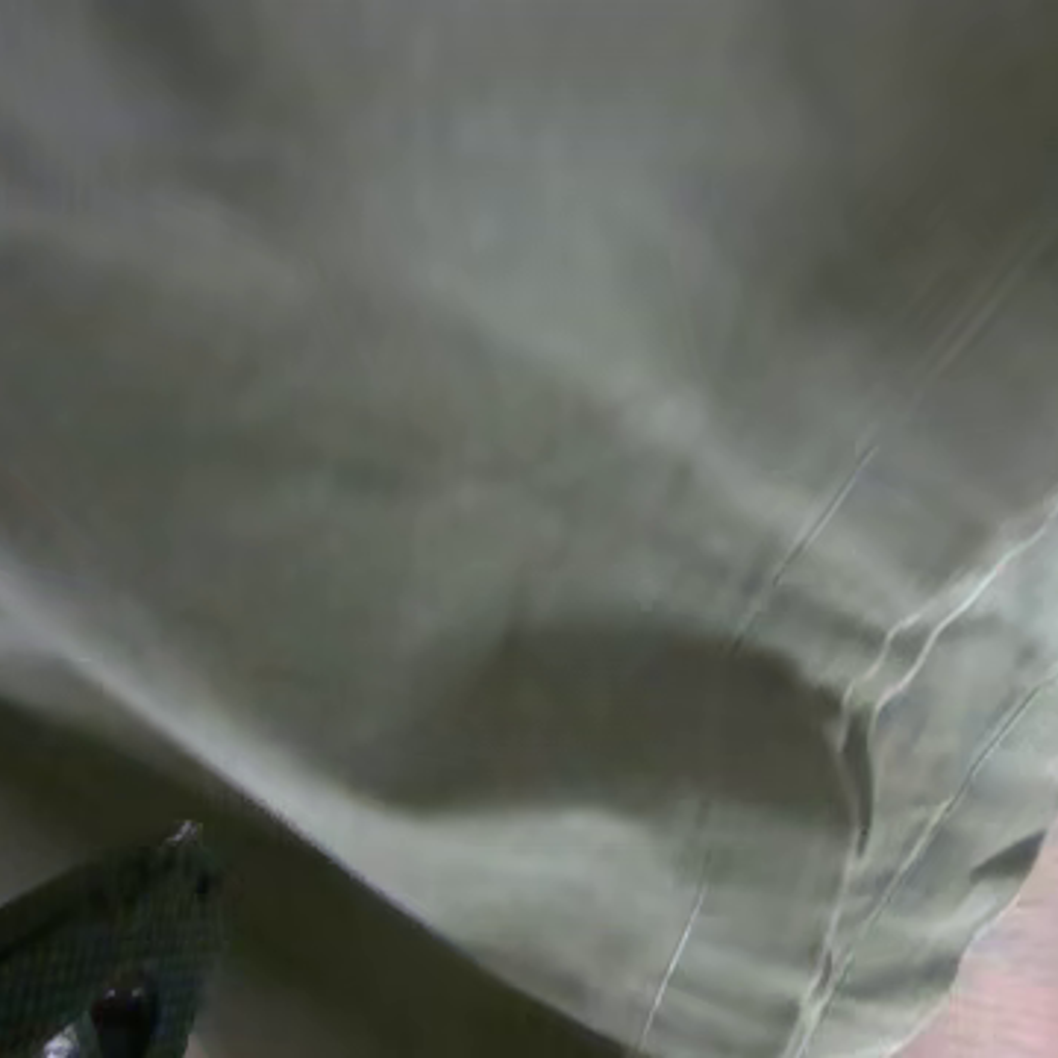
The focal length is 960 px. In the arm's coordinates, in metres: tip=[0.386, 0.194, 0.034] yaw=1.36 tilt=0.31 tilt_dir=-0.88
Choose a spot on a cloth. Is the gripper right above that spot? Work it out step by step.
Cloth: pixel (539, 451)
Where the gripper would land: (726, 575)
Offset right in the picture ≈ -0.026 m
Offset up in the picture ≈ 0.016 m
Picture right, in the arm's axes = (cos(yaw), sin(yaw)) = (cos(1.36), sin(1.36)) = (0.209, 0.978)
Picture up, in the arm's axes = (-sin(yaw), cos(yaw)) = (-0.978, 0.209)
Move = offset right · picture right + offset up · picture up = -0.026 · (0.209, 0.978) + 0.016 · (-0.978, 0.209) = (-0.021, -0.022) m
Goal = tip + move = (0.386, 0.194) + (-0.021, -0.022) = (0.365, 0.172) m
Distance to move = √((-0.021)² + (-0.022)²) = 0.030 m
Lined up (within 0.02 m)? 0.030 ≥ 0.02, so no
